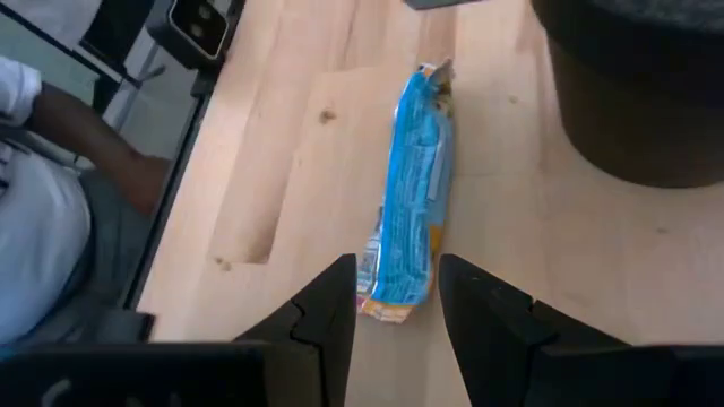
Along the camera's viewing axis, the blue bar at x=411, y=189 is 6.4 inches out.
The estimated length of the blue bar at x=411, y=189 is 4.9 inches.
